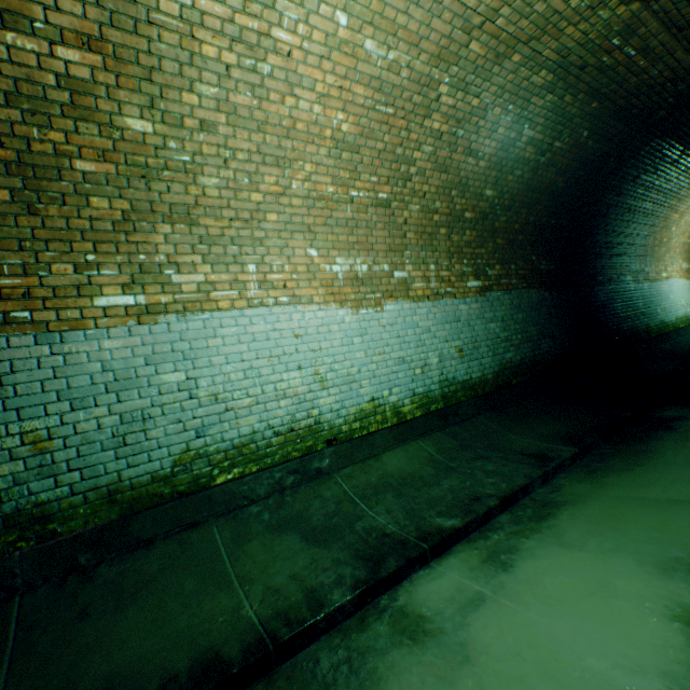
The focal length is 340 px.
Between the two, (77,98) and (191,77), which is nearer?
(77,98)

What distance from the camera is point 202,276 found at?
3410mm

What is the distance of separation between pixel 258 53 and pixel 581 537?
479cm

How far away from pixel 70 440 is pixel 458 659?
3.04 metres

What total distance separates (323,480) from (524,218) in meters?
5.98

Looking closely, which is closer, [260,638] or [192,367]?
[260,638]

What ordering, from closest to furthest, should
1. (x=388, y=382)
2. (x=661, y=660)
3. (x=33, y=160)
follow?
(x=661, y=660) → (x=33, y=160) → (x=388, y=382)

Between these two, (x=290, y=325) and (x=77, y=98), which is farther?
(x=290, y=325)

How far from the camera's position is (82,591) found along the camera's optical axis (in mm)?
2381

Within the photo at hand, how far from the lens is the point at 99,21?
251 centimetres

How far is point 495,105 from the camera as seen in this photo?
464 centimetres

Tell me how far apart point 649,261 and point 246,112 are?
41.4 ft

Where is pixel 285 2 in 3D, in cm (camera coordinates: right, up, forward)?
(-50, 287, 289)

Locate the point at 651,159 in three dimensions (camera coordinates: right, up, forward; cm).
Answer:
(667, 405, 750)

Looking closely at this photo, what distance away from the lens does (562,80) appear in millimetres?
4684

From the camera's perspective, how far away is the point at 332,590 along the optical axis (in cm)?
230

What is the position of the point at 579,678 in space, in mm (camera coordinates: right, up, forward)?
(1063, -1512, 1563)

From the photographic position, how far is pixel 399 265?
487cm

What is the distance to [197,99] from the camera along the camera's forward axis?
10.0 feet

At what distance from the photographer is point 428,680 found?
1.69m

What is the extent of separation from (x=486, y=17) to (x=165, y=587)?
5776 mm

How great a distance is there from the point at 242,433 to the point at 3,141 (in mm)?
2953

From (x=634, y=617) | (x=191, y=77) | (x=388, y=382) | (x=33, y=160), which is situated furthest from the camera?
(x=388, y=382)
